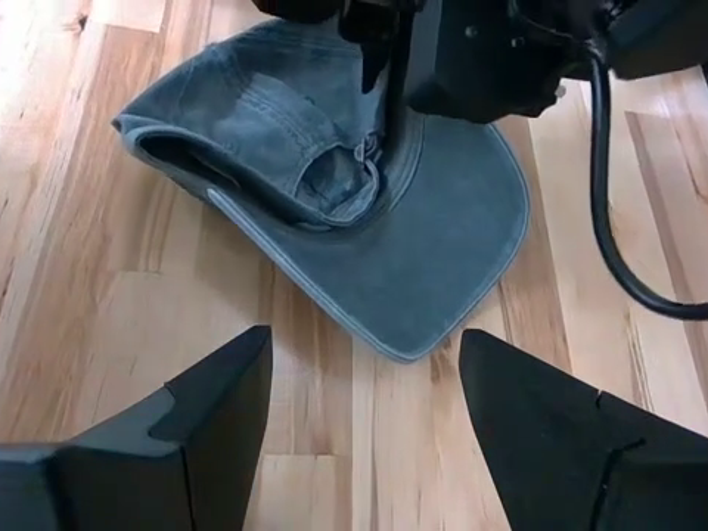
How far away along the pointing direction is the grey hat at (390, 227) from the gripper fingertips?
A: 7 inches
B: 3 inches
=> A
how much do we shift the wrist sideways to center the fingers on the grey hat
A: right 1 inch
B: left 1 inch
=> A
